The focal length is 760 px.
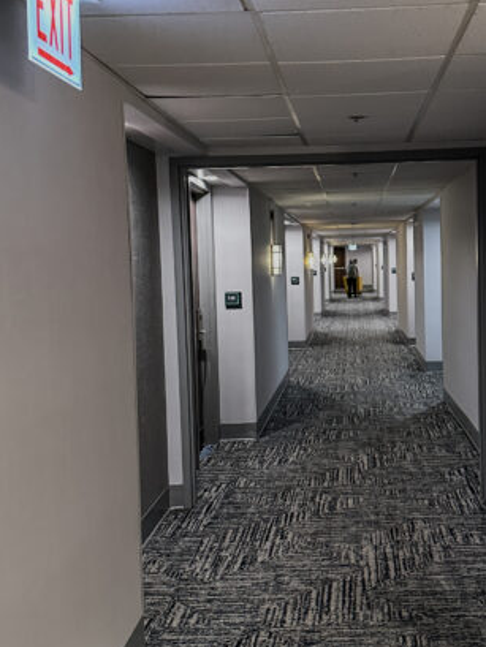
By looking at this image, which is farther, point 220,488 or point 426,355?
point 426,355

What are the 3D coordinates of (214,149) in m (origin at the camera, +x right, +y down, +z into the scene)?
(-0.16, -1.01, 4.45)

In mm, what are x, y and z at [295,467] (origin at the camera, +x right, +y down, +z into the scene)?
(371, 998, 5271)

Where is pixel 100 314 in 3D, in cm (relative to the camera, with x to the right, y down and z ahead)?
(-45, -3, 251)

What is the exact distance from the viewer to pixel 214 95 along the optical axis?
3.07m

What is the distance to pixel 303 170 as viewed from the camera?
5.30 metres

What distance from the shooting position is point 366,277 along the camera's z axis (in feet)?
103

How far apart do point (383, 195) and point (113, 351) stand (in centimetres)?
549

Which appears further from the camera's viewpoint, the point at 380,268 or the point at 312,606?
the point at 380,268

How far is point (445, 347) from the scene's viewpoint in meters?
7.17

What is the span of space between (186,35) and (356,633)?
221 cm

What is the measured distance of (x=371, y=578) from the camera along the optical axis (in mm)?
3373

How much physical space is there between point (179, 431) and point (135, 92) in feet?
6.86

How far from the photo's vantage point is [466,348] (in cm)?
595

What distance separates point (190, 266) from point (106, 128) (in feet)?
6.99

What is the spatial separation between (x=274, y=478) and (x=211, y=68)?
3079 millimetres

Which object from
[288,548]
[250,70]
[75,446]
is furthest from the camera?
[288,548]

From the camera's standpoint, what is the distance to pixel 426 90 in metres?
2.99

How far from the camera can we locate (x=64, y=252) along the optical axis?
2.21 metres

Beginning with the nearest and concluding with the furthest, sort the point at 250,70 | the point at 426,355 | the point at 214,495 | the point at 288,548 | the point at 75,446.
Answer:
1. the point at 75,446
2. the point at 250,70
3. the point at 288,548
4. the point at 214,495
5. the point at 426,355

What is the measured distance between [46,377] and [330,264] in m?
21.8

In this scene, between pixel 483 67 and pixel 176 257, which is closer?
pixel 483 67

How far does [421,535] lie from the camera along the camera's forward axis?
12.7ft
